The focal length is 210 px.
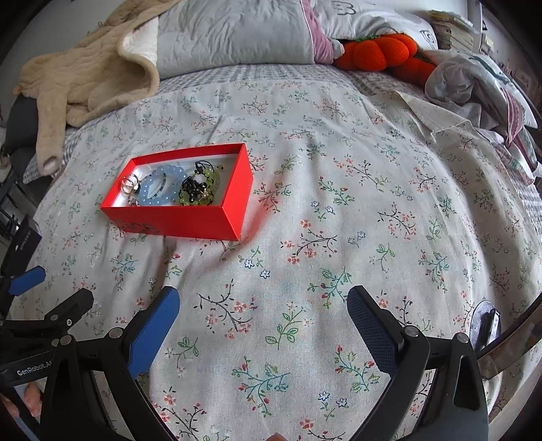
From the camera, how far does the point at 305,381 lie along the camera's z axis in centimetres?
13.3

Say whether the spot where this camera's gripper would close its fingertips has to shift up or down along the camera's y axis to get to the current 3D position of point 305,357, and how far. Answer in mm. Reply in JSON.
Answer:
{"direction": "down", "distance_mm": 69}

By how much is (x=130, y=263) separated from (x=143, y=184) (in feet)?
0.334

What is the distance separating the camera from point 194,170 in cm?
23.5

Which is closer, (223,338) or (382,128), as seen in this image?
(223,338)

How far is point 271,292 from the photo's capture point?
0.605 feet

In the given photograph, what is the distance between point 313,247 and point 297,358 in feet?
0.356

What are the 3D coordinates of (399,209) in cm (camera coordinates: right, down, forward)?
(16.5, -2.5, 21.7)

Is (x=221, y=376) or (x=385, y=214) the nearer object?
(x=221, y=376)

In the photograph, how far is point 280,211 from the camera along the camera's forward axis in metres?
0.225

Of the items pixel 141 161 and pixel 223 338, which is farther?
pixel 141 161

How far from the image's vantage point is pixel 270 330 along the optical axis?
16.2 cm

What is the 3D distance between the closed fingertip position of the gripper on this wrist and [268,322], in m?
0.058

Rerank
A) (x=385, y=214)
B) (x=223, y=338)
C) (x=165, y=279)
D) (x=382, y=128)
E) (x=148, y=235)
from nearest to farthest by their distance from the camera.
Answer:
(x=223, y=338), (x=165, y=279), (x=385, y=214), (x=148, y=235), (x=382, y=128)

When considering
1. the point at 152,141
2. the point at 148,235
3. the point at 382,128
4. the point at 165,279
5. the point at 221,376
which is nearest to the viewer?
the point at 221,376

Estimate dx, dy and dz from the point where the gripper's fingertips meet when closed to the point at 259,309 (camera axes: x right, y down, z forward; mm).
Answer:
(-6, 34, 46)

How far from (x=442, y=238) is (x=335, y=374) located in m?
0.201

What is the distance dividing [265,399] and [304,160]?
0.282 m

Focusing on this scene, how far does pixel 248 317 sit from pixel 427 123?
1.605 feet

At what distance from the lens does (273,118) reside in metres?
0.378

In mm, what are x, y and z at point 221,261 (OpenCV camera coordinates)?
(-44, 32, 203)

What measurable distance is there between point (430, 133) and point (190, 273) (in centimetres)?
49.3

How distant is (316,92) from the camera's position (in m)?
0.378

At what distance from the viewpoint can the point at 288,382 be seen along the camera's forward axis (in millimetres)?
134

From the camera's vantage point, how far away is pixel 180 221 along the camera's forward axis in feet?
0.652

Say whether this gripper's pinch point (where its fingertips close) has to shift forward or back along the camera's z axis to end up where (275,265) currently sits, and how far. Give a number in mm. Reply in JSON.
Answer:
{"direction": "forward", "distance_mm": 70}

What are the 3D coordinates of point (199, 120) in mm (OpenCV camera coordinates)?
(-143, -237, 393)
